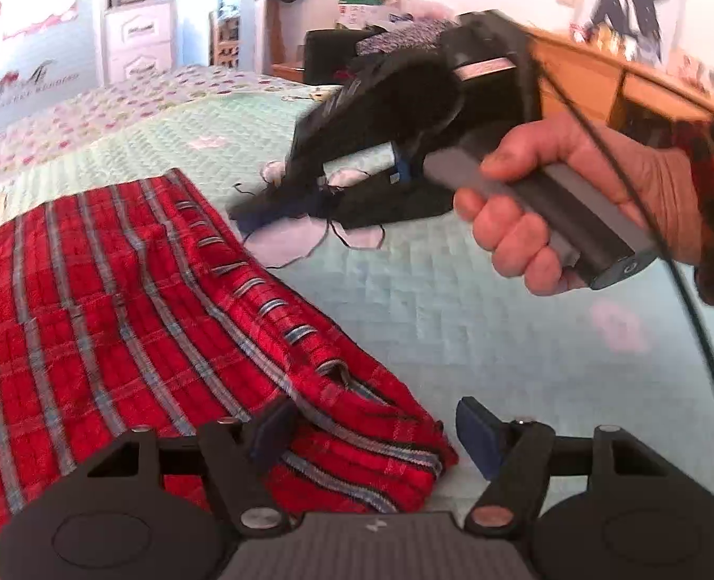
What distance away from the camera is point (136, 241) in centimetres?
19.6

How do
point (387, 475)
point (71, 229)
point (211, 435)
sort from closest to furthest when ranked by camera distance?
point (211, 435) → point (387, 475) → point (71, 229)

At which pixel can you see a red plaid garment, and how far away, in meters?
(118, 294), 0.172 meters

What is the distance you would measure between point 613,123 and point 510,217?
0.961 meters

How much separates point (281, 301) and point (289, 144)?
0.995 feet

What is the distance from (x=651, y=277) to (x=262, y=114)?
53.1cm

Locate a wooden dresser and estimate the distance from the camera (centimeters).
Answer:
[593, 78], 72.9 centimeters

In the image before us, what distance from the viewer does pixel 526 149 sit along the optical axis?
0.431 feet

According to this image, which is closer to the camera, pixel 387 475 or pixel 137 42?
pixel 387 475

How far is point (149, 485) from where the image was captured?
2.44 inches

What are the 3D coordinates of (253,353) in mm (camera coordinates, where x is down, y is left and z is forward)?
(28, 47, 173)

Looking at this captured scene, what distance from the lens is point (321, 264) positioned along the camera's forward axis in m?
0.258

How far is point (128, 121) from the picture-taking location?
0.553 m

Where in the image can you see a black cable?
[698,320]

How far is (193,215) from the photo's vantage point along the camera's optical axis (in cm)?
22.6

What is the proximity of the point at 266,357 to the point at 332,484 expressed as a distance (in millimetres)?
65

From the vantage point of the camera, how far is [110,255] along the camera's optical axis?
0.183 m

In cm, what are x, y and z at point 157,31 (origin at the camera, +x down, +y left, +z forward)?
(-125.6, 97.2, 140.3)

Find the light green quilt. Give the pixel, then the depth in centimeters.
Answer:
(434, 310), 23.2 centimeters

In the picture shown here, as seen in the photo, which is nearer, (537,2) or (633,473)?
(633,473)

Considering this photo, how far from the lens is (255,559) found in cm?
4.8
